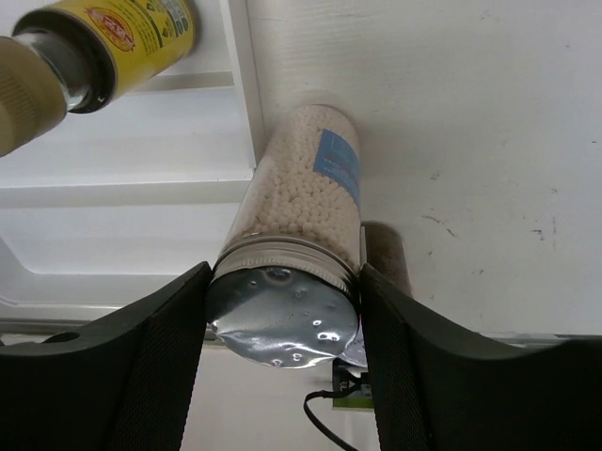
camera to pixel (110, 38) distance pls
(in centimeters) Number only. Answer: 13.6
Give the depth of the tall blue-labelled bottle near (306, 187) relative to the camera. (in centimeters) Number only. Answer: 16.3
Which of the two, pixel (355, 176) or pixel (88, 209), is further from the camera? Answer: pixel (88, 209)
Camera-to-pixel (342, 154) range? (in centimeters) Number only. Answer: 20.0
